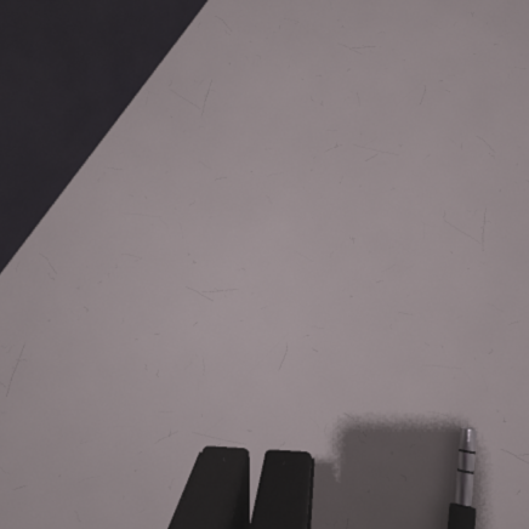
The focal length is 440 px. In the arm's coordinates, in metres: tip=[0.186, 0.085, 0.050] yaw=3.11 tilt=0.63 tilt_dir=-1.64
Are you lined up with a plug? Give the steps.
Plug: pixel (461, 515)
Spot straight below the gripper: (282, 449)
Gap right in the picture ≈ 0.070 m
Gap up in the picture ≈ -0.020 m
Picture right, in the arm's axes = (cos(yaw), sin(yaw)) = (cos(3.11), sin(3.11)) = (-1.000, 0.032)
Picture up, in the arm's axes = (-sin(yaw), cos(yaw)) = (-0.032, -1.000)
Move = gap right · picture right + gap up · picture up = 0.070 · (-1.000, 0.032) + (-0.020) · (-0.032, -1.000) = (-0.069, 0.022) m
New position = tip + move = (0.186, 0.085) + (-0.069, 0.022) = (0.117, 0.107) m
Length of the move = √((-0.069)² + 0.022²) = 0.072 m
Lined up (within 0.02 m)? 0.072 ≥ 0.02, so no
